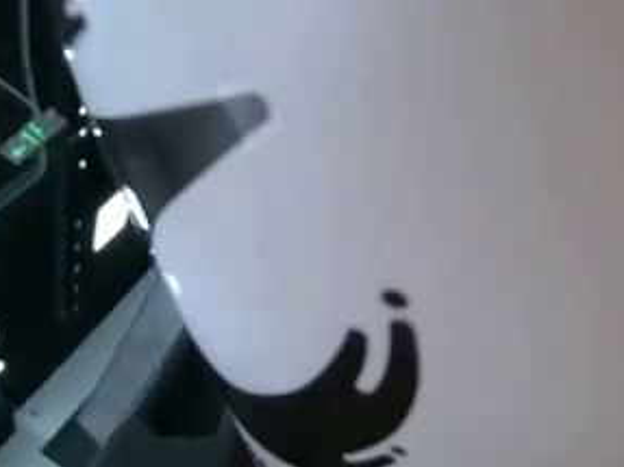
[request] What depth would a depth sensor at the camera report for point x=203, y=465 (millimetres)?
[reply] 80 mm
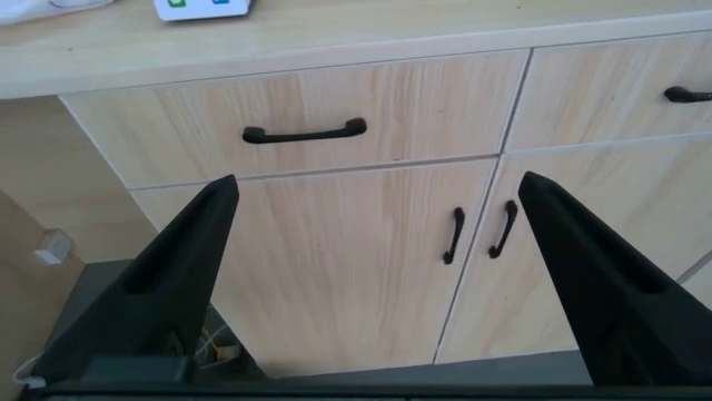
[request] What depth would a depth sensor at the camera report for point x=350, y=124 (millimetres)?
[reply] 406 mm
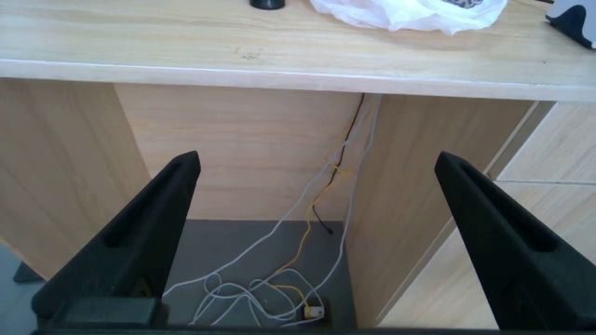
[request] What depth would a depth sensor at the camera report for point x=562, y=47 (millimetres)?
[reply] 371 mm
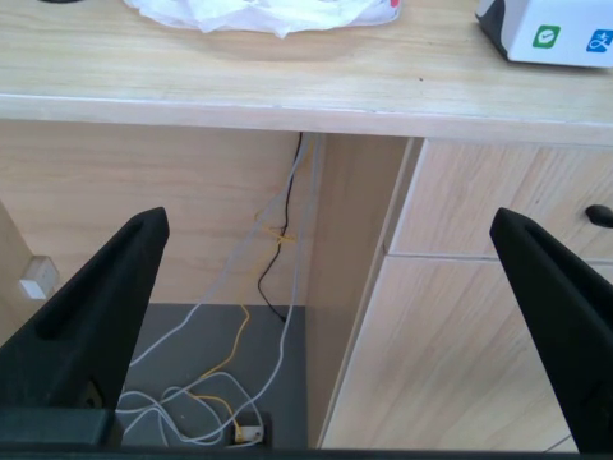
[request] What depth would a depth sensor at the camera report for point x=553, y=410 (millimetres)?
[reply] 689 mm
